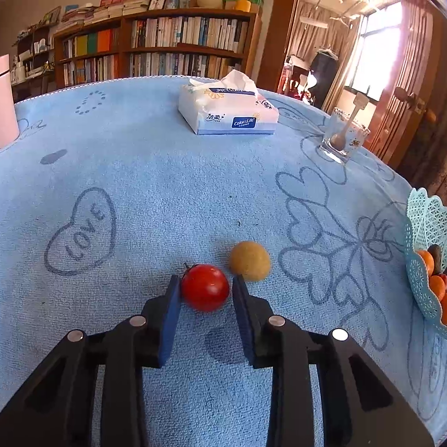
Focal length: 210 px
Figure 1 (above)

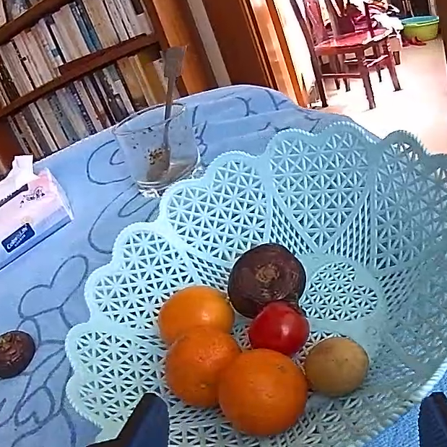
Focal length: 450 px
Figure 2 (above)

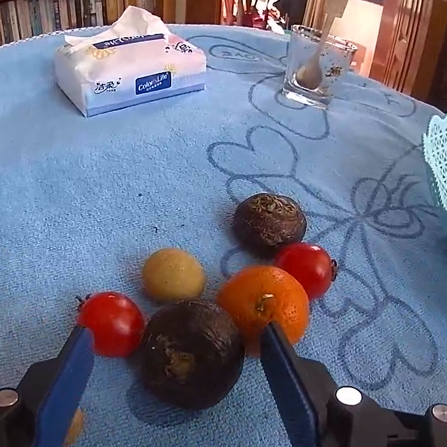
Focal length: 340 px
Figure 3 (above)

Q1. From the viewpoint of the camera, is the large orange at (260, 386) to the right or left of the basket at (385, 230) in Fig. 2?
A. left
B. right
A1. A

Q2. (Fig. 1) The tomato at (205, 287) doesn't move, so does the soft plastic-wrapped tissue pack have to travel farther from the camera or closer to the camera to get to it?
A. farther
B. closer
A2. B

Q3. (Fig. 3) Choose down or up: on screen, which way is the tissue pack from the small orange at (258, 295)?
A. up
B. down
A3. A

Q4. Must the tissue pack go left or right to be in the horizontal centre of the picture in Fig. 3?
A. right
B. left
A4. A

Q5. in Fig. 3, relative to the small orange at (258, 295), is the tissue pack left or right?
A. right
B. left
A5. B

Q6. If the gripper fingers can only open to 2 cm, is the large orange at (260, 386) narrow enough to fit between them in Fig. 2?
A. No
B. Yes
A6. A

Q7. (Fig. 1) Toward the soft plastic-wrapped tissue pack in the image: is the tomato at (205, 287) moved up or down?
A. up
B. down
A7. A

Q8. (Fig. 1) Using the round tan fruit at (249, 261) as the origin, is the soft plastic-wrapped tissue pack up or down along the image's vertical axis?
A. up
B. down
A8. A

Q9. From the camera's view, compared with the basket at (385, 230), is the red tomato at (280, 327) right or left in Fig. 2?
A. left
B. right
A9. A

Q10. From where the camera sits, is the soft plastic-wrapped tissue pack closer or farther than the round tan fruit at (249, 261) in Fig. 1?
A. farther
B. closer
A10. A

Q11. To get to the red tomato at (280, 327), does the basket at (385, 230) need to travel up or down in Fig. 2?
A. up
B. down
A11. B

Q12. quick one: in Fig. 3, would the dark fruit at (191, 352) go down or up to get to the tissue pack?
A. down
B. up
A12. B

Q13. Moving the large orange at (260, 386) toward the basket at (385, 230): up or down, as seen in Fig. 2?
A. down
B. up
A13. B

